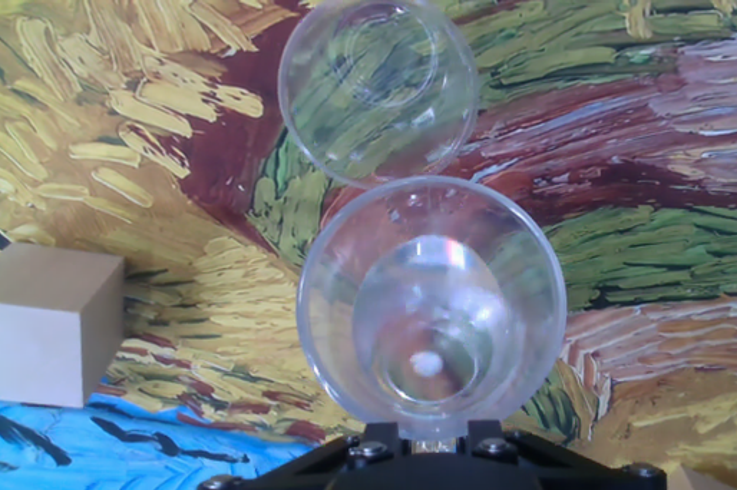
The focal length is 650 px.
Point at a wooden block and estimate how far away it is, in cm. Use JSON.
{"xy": [46, 323], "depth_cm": 31.2}
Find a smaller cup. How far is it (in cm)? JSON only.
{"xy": [379, 86], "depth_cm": 33.2}
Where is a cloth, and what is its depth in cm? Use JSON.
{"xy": [727, 158], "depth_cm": 36.4}
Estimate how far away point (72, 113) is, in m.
0.328
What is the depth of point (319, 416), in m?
0.419
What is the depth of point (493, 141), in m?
0.349
